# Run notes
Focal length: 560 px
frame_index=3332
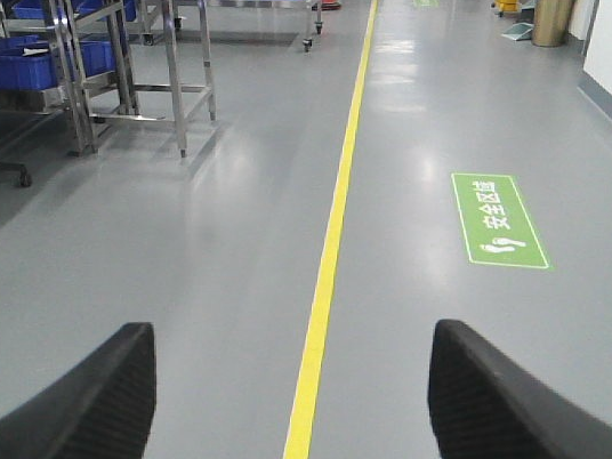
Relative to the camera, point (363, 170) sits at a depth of 2.7 m.
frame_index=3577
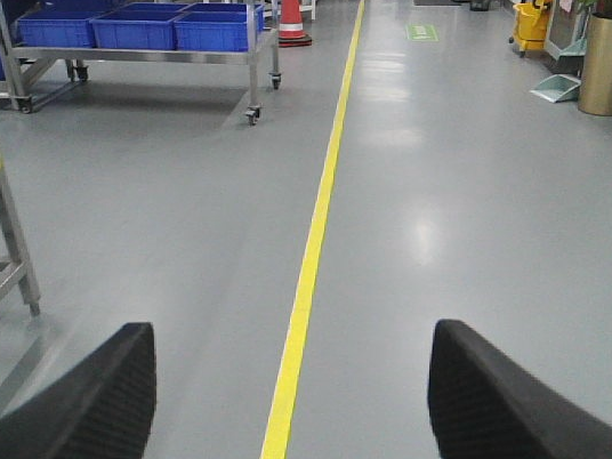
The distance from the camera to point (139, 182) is 2.5 m.
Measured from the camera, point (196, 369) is 1.5 m away.
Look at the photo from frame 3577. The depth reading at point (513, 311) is 1.8 m.
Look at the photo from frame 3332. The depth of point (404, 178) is 2.6 m.
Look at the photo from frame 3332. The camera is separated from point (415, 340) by 1.7 m.
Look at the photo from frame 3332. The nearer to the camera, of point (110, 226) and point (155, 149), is point (110, 226).
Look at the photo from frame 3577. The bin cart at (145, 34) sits 2.8 m from the camera.
